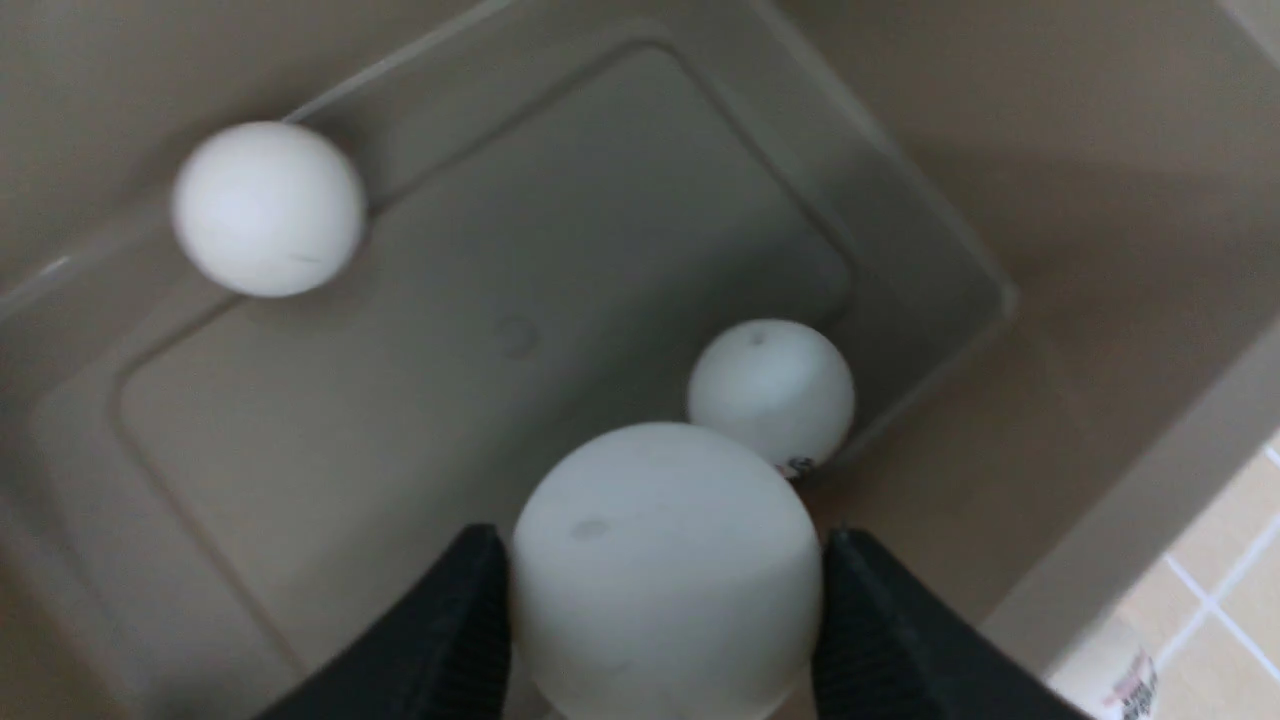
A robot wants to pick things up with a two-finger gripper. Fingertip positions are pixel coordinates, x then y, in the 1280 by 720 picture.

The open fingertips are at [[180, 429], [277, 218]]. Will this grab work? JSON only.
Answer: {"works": false, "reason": "finger_hits_object"}

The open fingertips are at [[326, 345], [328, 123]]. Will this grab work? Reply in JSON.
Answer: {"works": true}

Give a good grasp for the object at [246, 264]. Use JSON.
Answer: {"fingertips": [[163, 292], [401, 175]]}

